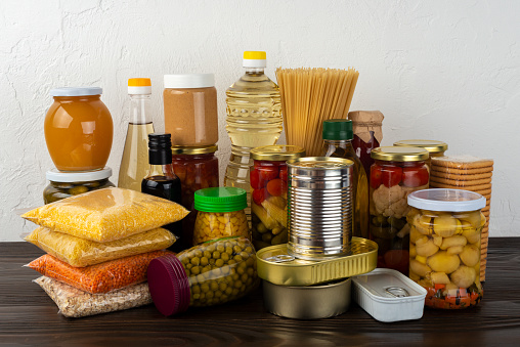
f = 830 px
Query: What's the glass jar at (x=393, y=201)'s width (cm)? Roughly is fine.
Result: 7 centimeters
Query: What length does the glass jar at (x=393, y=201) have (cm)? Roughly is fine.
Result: 15 centimeters
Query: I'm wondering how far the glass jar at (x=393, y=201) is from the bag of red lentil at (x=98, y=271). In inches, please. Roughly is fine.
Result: 14 inches
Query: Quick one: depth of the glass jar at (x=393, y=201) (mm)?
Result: 1022 millimeters
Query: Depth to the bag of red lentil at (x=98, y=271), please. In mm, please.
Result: 979 millimeters
